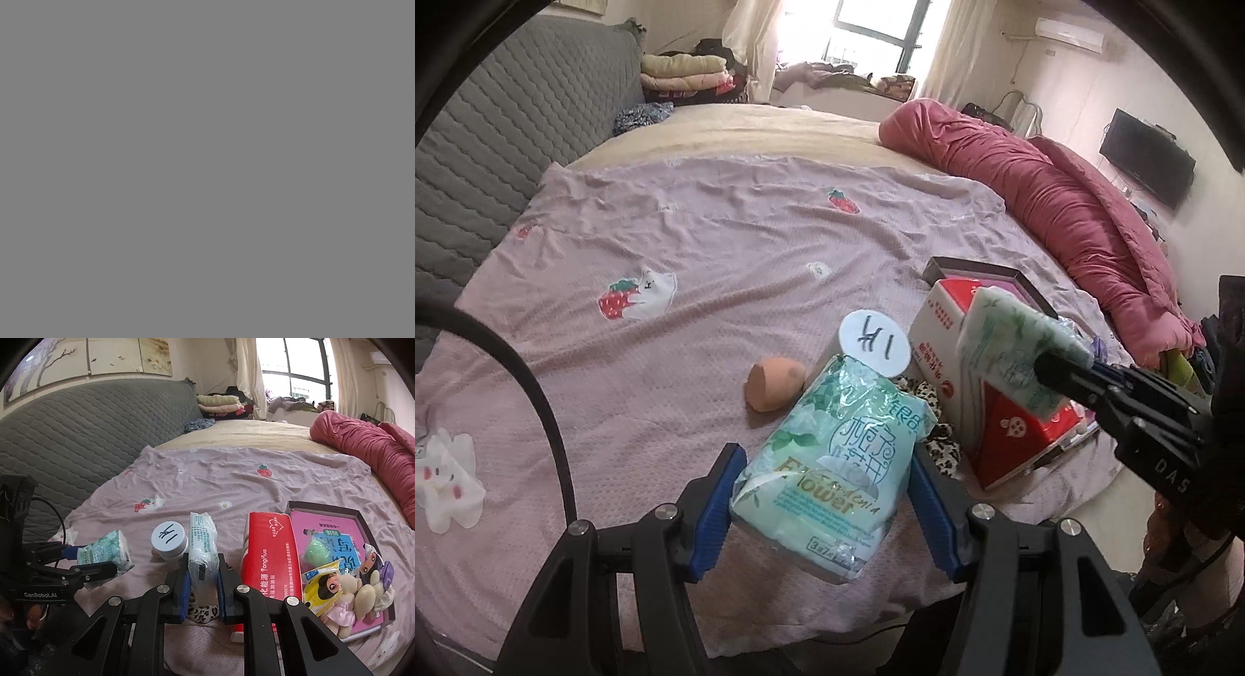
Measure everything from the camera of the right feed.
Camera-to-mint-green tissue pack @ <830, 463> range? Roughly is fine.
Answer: 10 centimetres
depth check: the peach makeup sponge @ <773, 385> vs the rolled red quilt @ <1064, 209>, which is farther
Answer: The rolled red quilt
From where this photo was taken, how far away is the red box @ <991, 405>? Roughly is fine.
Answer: 23 centimetres
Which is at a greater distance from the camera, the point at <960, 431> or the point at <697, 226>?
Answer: The point at <697, 226>
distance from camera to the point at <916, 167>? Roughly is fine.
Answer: 91 centimetres
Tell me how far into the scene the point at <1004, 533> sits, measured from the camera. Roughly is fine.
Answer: 6 centimetres
